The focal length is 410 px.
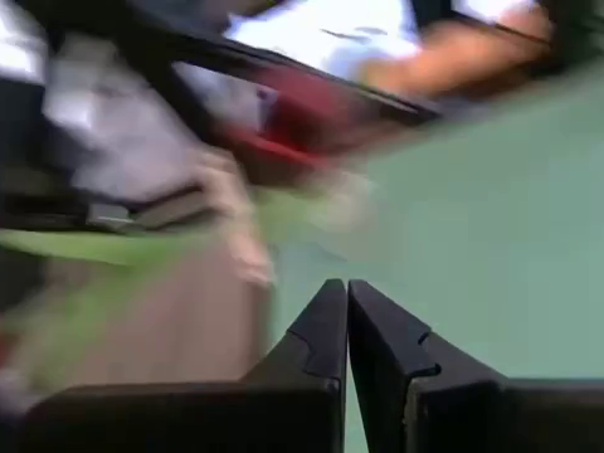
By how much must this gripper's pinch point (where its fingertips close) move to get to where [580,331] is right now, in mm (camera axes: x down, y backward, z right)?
(59, -182, 191)

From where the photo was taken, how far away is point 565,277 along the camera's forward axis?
0.313 metres

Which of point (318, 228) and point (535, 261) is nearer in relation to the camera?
point (535, 261)

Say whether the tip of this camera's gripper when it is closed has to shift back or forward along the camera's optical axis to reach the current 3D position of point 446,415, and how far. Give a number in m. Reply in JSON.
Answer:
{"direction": "back", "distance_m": 0.061}

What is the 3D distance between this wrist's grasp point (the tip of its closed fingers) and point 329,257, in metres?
0.308

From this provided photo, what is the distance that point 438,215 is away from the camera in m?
0.384

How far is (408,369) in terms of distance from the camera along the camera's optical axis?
6.1 centimetres

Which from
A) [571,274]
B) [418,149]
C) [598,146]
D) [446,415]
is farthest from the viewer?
[418,149]

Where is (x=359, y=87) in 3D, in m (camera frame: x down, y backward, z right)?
(-0.138, -0.404, 0.057)

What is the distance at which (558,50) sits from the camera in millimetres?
383

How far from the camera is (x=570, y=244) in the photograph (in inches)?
12.69

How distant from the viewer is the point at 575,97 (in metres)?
0.382

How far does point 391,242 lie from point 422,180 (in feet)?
0.238

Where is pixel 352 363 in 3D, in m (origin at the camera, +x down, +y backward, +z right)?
(0.030, -0.090, 0.011)

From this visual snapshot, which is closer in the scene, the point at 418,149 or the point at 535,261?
the point at 535,261

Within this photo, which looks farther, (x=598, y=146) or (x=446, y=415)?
(x=598, y=146)

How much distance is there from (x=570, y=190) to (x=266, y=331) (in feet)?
1.000

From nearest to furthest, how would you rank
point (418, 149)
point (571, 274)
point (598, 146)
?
point (571, 274) → point (598, 146) → point (418, 149)

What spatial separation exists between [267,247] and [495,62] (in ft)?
1.066

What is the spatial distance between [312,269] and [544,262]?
0.208 metres

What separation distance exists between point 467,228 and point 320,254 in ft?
0.478

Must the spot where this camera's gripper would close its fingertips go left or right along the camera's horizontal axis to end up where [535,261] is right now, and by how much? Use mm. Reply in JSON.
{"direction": "right", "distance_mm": 178}

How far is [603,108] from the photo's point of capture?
36.5cm

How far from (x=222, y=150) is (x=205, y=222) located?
0.383ft

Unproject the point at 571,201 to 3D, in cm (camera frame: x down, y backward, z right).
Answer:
(-2.1, -33.7, 22.9)

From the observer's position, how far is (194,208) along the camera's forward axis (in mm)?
537

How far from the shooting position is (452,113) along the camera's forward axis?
0.429 metres
